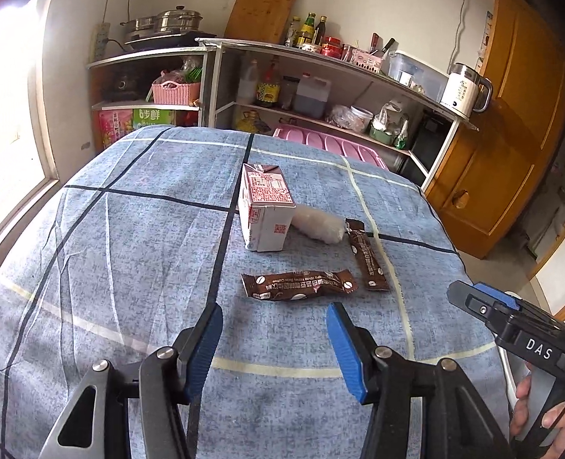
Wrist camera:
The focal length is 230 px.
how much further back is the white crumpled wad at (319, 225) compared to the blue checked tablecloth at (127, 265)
In this image, the white crumpled wad at (319, 225) is behind the blue checked tablecloth at (127, 265) by roughly 6.7 centimeters.

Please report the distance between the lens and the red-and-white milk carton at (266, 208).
The red-and-white milk carton at (266, 208) has a depth from the camera of 17.9 centimeters.

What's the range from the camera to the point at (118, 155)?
The camera is separated from the point at (118, 155) by 28.6 centimeters.

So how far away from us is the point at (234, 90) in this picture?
The range from the camera to the point at (234, 90) is 102.4 centimeters.

